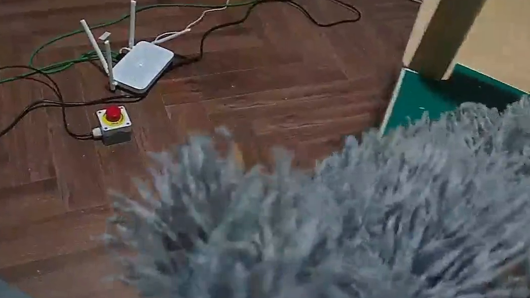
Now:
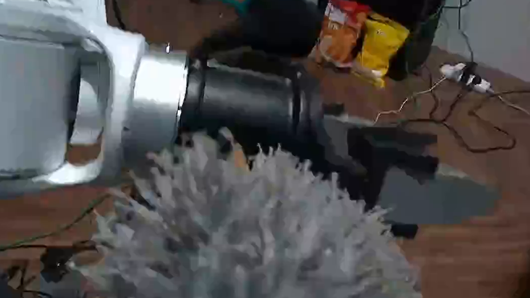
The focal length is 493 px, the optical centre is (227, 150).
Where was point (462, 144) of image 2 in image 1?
[311, 20]
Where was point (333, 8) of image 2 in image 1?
out of view
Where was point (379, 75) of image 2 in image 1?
out of view
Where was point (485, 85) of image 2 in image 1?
out of view
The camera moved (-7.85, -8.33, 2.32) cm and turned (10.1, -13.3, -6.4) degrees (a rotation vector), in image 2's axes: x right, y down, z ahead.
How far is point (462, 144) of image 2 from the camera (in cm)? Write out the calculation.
Same point in image 1: (311, 20)
Lens distortion: too large to triangulate
Depth ≈ 169.6 cm
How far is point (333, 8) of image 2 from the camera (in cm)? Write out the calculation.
Same point in image 1: out of view, so can't triangulate
Depth ≈ 193.6 cm
